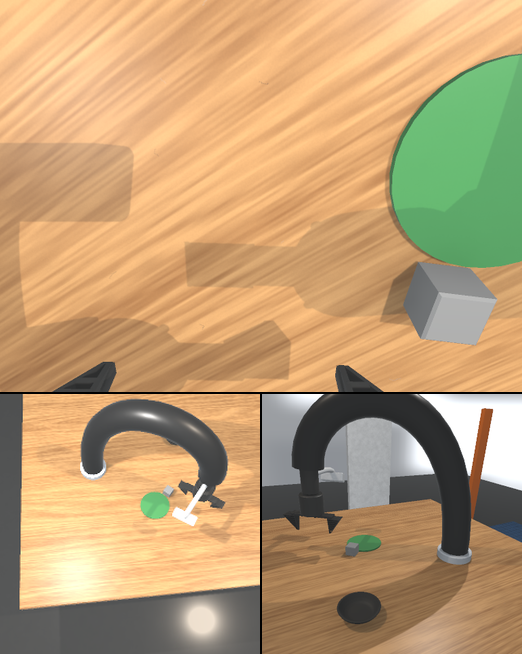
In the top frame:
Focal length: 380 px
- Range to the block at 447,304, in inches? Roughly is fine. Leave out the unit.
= 6
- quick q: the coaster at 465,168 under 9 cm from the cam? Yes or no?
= no
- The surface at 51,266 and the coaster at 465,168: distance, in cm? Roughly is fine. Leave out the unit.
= 20
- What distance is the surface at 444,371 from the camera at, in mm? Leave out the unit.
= 216
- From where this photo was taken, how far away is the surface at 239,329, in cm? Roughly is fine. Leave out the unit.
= 21
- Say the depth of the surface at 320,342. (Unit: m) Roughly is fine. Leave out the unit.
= 0.21
